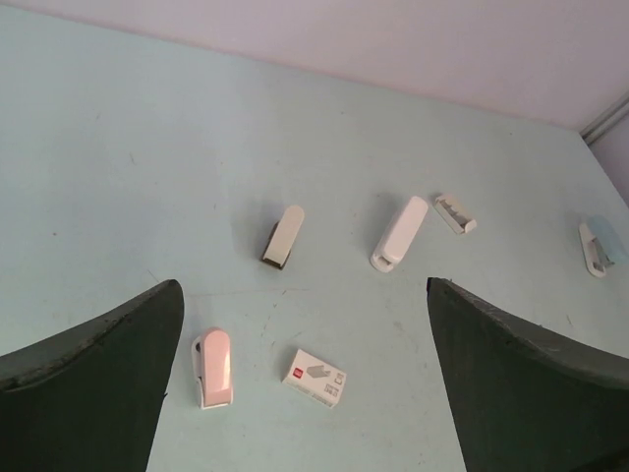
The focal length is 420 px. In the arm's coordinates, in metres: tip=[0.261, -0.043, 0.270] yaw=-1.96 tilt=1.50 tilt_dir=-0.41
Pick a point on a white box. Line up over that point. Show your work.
White box: at (316, 379)
Going straight down, the gripper lands at: (202, 429)
Offset right in the image ~ 0.098 m
Offset up in the image ~ 0.048 m
Image right, in the arm's axes = (cos(yaw), sin(yaw)) = (cos(-1.96), sin(-1.96)) = (-0.379, -0.925)
Image up, in the arm's axes = (-sin(yaw), cos(yaw)) = (0.925, -0.379)
Move = offset right * image right + offset up * image up = 0.098 * (-0.379, -0.925) + 0.048 * (0.925, -0.379) = (0.007, -0.109) m
Target = tip + move = (0.261, -0.043) + (0.007, -0.109) = (0.268, -0.152) m
Distance to move = sqrt(0.007**2 + (-0.109)**2) = 0.109 m
Lined up already (within 0.02 m)? 0.109 >= 0.02, so no
